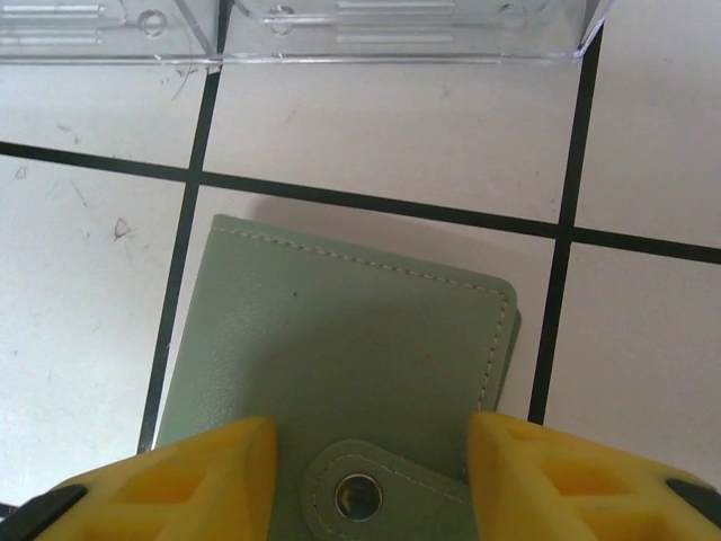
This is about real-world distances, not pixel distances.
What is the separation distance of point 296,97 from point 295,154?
16 millimetres

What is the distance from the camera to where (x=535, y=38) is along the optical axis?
115 millimetres

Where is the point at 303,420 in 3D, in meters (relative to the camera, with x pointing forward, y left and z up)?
(0.095, 0.012, -0.031)

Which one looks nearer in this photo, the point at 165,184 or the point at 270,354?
the point at 270,354

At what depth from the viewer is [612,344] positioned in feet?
0.36

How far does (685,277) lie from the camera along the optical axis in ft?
0.36

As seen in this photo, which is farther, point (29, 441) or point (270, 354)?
point (29, 441)

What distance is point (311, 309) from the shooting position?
0.322 feet

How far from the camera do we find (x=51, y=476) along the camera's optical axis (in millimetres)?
122

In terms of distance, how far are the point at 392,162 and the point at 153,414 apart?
0.09 metres

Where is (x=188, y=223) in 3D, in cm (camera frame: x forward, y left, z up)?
(12.2, 4.7, 1.4)

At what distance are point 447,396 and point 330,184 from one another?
0.202 feet

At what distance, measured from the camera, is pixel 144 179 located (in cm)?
12.4

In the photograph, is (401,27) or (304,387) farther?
(401,27)

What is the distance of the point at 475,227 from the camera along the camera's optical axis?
4.52 inches

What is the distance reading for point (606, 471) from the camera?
68 millimetres

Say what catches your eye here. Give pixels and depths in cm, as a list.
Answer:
- sage-green card holder (339, 339): 9.7 cm

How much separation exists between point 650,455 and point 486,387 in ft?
0.17
